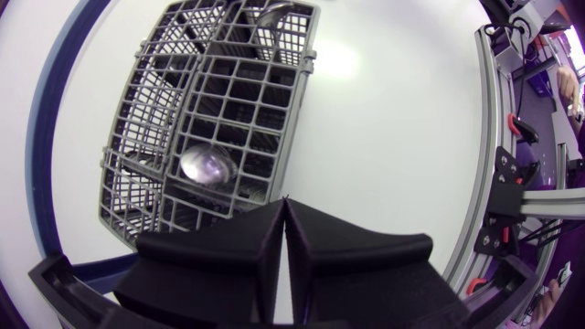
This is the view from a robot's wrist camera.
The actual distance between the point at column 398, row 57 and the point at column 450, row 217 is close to two hundred forty-six millimetres.
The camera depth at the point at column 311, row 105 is two hundred forty-five millimetres.
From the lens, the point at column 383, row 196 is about two hundred twenty-seven millimetres away.
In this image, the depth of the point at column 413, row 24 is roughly two hundred fifty-six millimetres.
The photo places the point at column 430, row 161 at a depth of two hundred twenty-eight millimetres.
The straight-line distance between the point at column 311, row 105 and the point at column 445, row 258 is three hundred four millimetres.
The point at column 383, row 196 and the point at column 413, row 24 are two hundred ninety-three millimetres apart.
